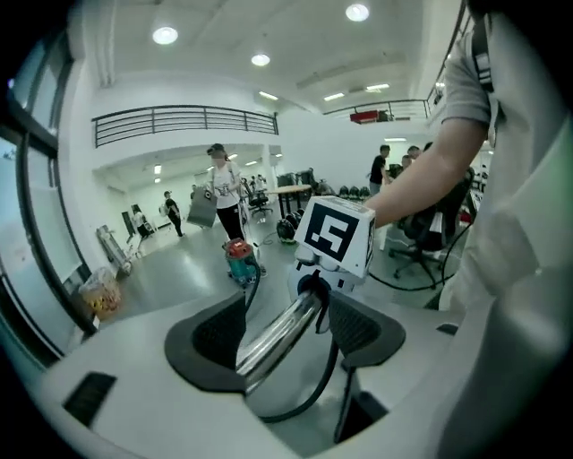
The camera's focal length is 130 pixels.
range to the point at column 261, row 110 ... 464 cm
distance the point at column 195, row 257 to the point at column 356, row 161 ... 513 cm
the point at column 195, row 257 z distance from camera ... 212 cm
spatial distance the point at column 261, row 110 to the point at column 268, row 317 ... 681 cm
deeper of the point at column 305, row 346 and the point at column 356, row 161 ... the point at column 356, row 161
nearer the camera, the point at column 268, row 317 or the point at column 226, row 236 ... the point at column 268, row 317
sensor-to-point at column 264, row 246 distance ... 216 cm
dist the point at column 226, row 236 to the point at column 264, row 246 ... 118 cm
